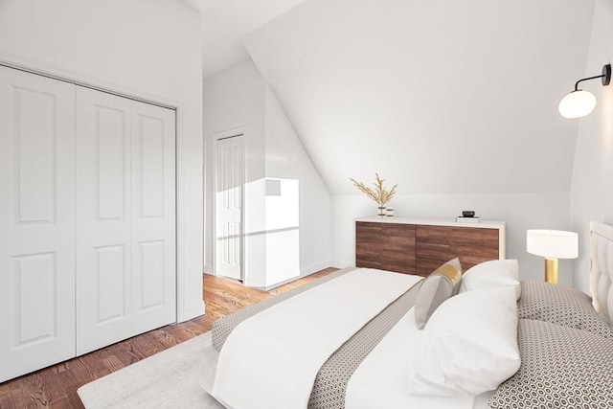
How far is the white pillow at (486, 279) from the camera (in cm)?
161.9
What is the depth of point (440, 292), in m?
1.458
